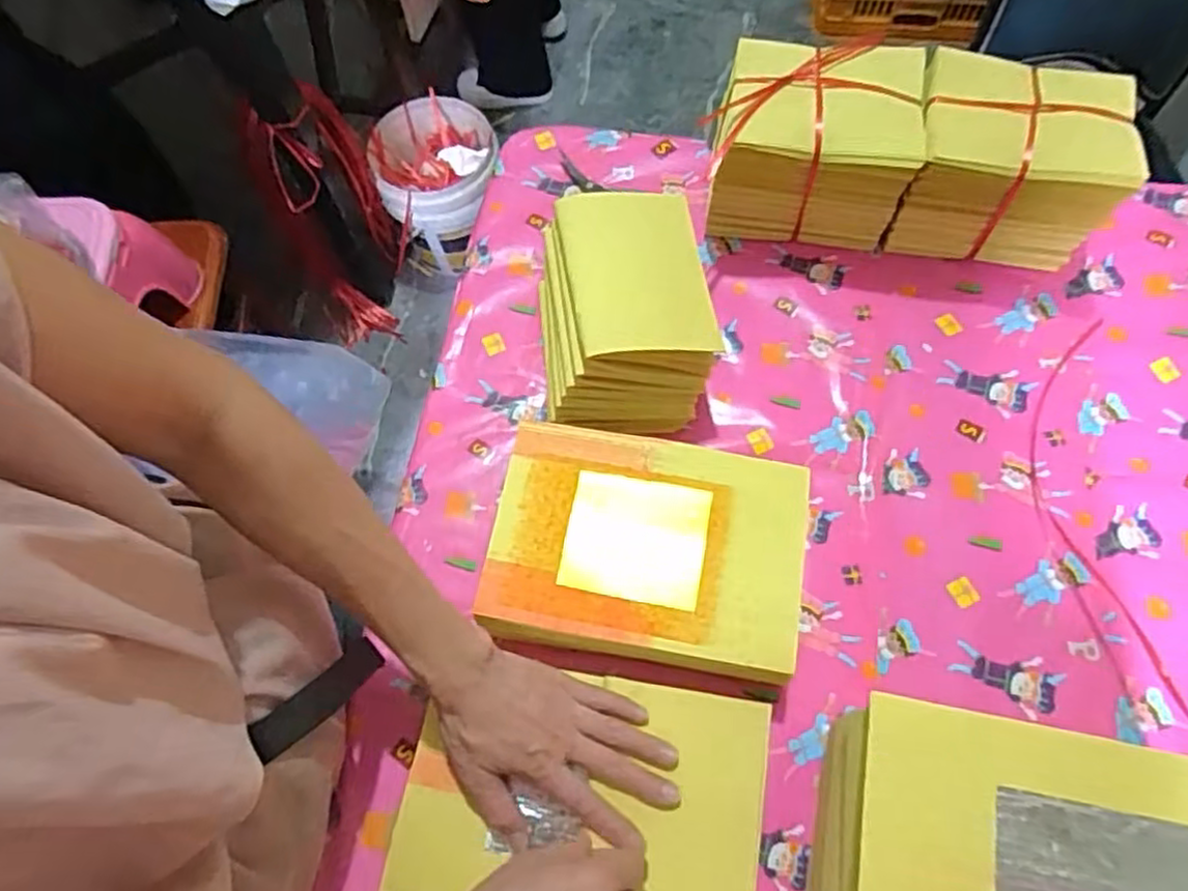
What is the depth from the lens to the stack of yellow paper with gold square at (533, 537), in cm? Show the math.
Edges: (494, 520), (803, 576)
Physical span parallel to the image plane: about 24.4 cm
Span in pixels = sqrt((803 - 494)^2 + (576 - 520)^2) = 314 px
Focal length: about 740 px
Depth = focal length * physical span / span in pixels = 740 * 24.4 / 314 = 57.5 cm
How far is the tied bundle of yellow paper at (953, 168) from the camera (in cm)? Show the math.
Edges: (714, 131), (1148, 174)
Physical span parallel to the image plane: about 38.9 cm
Span in pixels = sqrt((1148 - 714)^2 + (174 - 131)^2) = 436 px
Depth = focal length * physical span / span in pixels = 740 * 38.9 / 436 = 66.0 cm
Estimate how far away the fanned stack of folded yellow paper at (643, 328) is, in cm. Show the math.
Edges: (631, 192), (631, 434)
Physical span parallel to the image plane: about 20.3 cm
Span in pixels = 434 - 192 = 242 px
Depth = focal length * physical span / span in pixels = 740 * 20.3 / 242 = 62.1 cm
